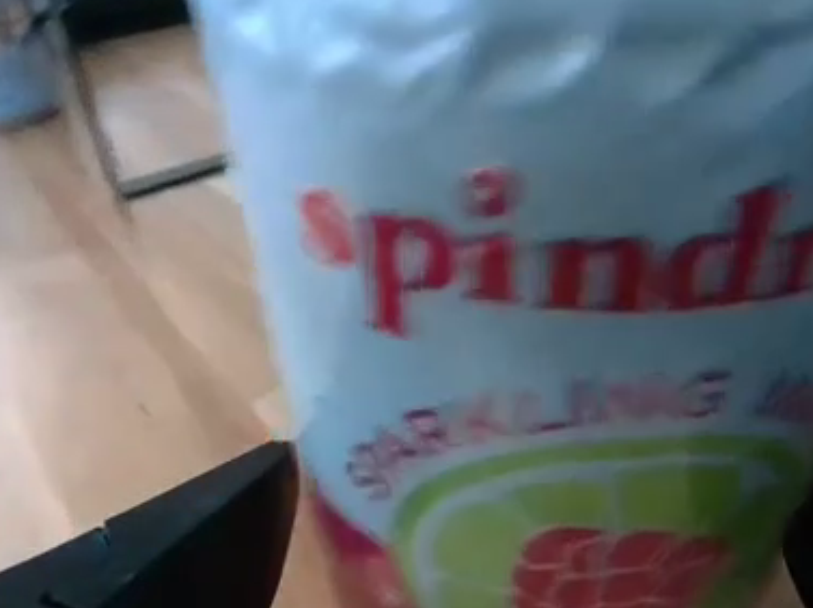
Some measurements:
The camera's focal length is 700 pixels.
[request] Is the can at 581,395 less than 7 centimeters from where the fingers end? Return a boolean.
[reply] true
